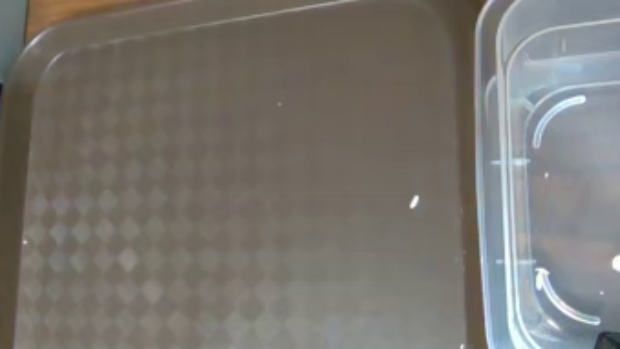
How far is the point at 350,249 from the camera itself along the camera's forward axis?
30.1 cm

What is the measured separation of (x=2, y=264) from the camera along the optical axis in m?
0.37

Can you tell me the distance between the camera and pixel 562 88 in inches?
10.80

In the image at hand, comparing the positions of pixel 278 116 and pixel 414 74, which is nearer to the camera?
pixel 414 74

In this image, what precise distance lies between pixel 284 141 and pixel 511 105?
5.98 inches

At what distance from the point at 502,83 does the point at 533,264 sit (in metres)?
0.11

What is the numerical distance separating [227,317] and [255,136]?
0.10 m

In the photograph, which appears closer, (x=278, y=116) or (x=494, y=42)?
(x=494, y=42)

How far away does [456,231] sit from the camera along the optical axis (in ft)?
0.93

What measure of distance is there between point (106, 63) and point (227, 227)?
139mm

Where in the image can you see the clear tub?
(531,205)

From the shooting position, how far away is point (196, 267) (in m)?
0.33

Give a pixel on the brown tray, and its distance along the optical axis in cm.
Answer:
(236, 205), 32.5 cm

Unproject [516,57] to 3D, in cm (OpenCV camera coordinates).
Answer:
(6.9, -3.9, 20.1)

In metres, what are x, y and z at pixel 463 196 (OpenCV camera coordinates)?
(0.073, 0.010, 0.286)

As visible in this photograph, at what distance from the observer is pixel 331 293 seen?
0.985 feet

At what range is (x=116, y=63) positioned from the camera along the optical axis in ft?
1.21

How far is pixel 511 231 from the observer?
18.8cm
